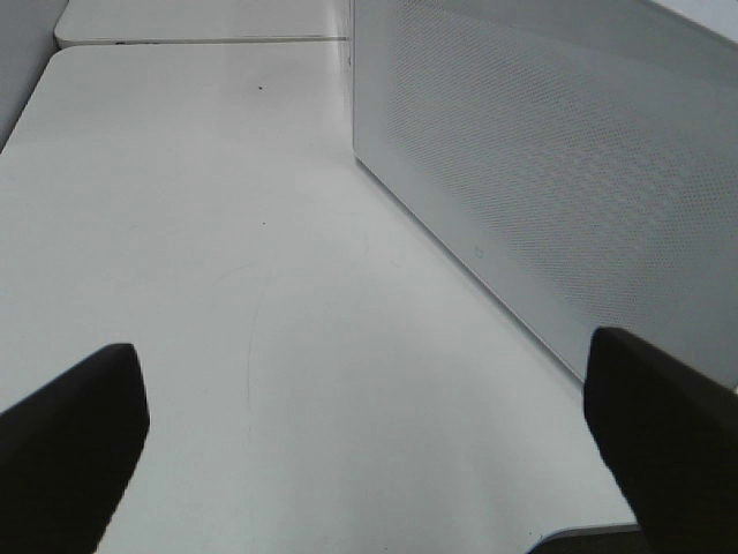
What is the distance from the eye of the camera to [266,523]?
0.34 m

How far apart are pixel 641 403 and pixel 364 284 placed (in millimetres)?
364

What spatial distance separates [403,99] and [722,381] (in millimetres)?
283

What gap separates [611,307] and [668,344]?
0.04 meters

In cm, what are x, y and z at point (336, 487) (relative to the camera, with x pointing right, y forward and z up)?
(-1.9, 35.7, -14.7)

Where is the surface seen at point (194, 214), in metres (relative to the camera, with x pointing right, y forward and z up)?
(-0.155, 0.512, 0.034)

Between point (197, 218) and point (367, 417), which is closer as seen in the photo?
point (367, 417)

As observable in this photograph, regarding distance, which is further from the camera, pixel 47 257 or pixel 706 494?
pixel 47 257

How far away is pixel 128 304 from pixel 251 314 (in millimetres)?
97

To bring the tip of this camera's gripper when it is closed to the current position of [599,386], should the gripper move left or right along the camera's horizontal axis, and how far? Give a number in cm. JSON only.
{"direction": "right", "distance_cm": 4.7}

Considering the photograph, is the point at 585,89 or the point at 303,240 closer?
the point at 585,89

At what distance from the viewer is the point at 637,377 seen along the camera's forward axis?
102 millimetres

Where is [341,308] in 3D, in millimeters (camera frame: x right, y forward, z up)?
(-20, 446, -45)

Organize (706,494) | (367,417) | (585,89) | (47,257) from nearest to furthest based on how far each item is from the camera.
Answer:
(706,494), (585,89), (367,417), (47,257)

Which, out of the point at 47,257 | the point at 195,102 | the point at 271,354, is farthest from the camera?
the point at 195,102

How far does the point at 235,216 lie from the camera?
51.1cm

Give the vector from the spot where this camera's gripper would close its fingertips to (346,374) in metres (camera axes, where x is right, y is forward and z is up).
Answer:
(-0.015, 0.288, -0.056)

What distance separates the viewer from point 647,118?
26.7 centimetres

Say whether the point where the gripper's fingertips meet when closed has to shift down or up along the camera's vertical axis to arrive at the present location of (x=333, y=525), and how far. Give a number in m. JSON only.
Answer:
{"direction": "down", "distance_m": 0.132}

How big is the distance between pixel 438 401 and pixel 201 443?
6.34 inches

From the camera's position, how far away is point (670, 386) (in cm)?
9.3

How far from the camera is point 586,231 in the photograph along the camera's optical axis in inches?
13.03

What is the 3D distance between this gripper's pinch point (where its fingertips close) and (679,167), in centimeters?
21.4

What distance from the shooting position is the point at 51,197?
52.3cm

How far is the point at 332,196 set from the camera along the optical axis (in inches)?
20.84

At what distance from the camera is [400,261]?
0.48 meters

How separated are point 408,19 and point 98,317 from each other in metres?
0.32
